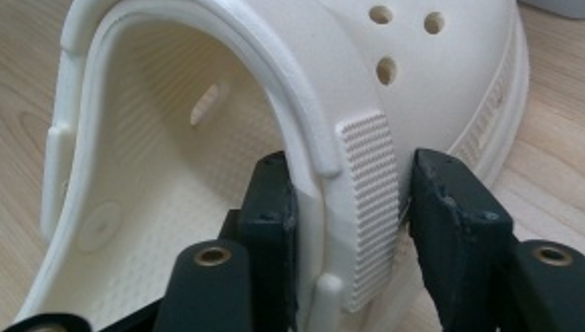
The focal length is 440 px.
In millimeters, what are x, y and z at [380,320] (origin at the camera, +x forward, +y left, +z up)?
(125, -26, -45)

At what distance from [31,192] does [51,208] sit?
85 millimetres

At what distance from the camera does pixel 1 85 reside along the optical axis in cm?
25.4

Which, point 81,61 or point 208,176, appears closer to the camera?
point 81,61

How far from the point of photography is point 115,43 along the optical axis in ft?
0.342

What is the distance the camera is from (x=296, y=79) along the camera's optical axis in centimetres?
7.6

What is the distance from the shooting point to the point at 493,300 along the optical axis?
0.072 meters

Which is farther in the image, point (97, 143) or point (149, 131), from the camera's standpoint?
point (149, 131)

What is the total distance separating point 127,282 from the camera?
16.7 centimetres

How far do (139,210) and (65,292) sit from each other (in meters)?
0.036

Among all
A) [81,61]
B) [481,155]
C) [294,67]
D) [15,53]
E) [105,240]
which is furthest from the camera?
[15,53]

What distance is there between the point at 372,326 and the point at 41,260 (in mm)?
152

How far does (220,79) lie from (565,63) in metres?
0.138

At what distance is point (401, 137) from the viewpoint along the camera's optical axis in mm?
96

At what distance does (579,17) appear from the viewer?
174 mm

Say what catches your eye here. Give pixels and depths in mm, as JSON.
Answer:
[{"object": "cream clog", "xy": [318, 123], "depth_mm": 76}]

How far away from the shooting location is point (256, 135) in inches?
7.25

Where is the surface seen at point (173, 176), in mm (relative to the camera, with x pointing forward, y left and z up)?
(173, 46, -4)
